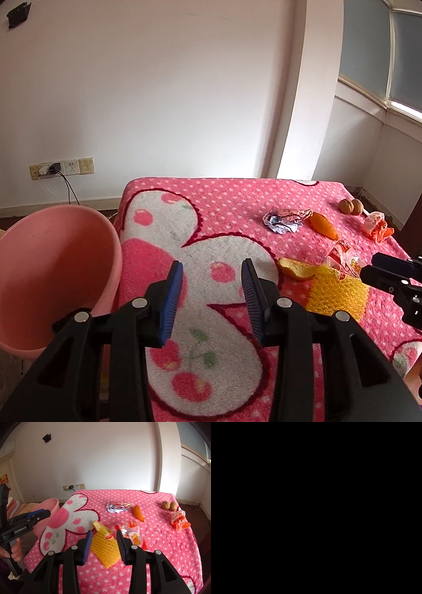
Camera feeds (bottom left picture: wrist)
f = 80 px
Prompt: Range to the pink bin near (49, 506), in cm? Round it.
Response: 40 centimetres

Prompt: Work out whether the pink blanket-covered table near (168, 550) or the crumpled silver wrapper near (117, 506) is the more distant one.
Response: the crumpled silver wrapper

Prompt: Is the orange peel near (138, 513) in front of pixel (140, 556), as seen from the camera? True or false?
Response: false

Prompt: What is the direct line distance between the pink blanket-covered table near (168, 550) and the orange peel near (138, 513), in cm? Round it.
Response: 14 centimetres

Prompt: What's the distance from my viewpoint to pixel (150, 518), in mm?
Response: 227 millimetres

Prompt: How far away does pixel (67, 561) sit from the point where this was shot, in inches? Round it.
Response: 2 inches

